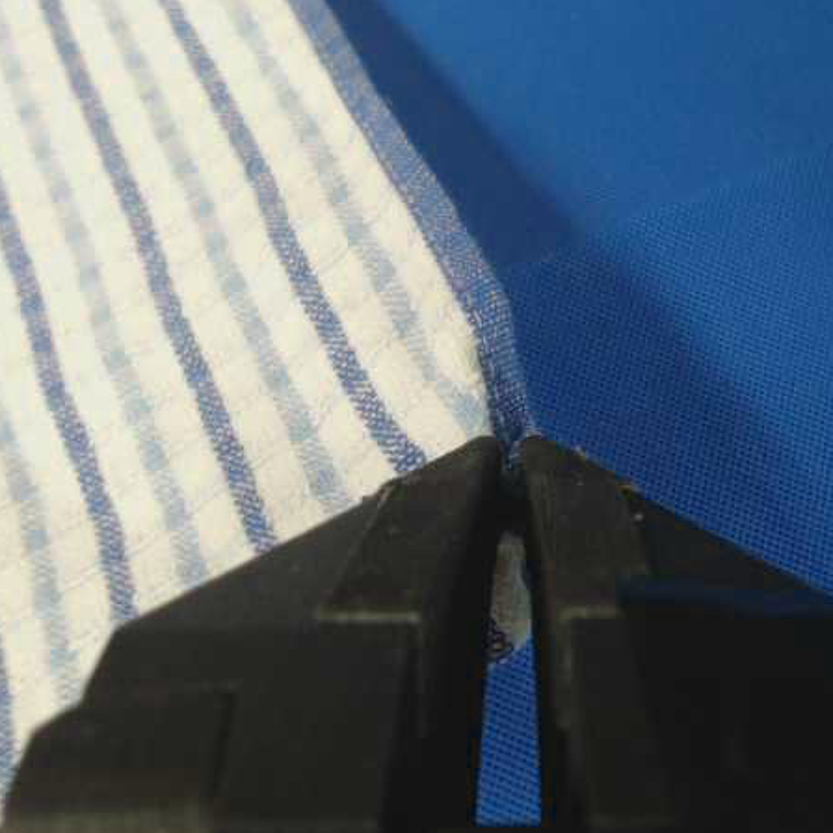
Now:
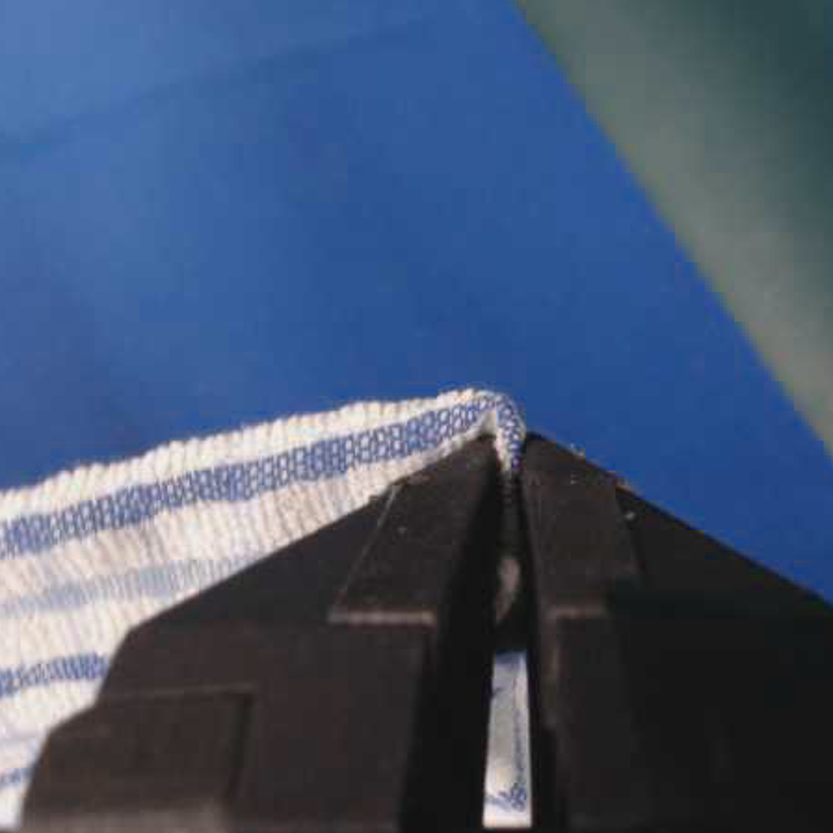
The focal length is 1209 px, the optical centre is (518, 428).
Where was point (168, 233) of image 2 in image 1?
out of view
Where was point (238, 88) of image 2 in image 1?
out of view
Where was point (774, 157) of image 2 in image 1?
out of view
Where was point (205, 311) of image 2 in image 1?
out of view
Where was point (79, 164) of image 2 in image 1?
out of view
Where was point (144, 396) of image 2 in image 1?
out of view
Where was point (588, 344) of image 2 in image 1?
out of view
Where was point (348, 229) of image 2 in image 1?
out of view
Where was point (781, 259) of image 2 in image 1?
out of view
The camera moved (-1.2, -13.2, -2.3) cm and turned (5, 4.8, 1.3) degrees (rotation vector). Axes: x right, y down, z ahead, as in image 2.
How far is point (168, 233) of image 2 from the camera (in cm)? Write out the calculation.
Same point in image 1: out of view, so can't triangulate
Depth by eye ≈ 38.3 cm
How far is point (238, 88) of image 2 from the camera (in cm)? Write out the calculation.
Same point in image 1: out of view, so can't triangulate
Depth by eye ≈ 40.1 cm
